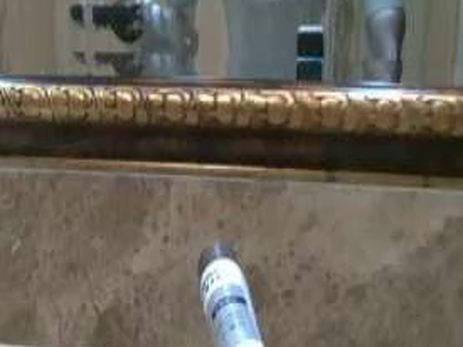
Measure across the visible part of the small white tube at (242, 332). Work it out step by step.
Physical span: about 1.9 cm
Edge pixels: (214, 340), (258, 329)
Span in pixels = sqrt((258 - 214)^2 + (340 - 329)^2) = 45 px
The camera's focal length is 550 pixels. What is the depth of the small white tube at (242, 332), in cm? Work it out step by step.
Depth = focal length * physical span / span in pixels = 550 * 1.9 / 45 = 23.2 cm
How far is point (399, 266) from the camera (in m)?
0.429
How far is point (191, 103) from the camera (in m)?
0.415
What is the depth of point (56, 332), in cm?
47.9
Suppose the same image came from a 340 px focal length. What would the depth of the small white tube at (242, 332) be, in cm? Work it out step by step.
Depth = focal length * physical span / span in pixels = 340 * 1.9 / 45 = 14.4 cm
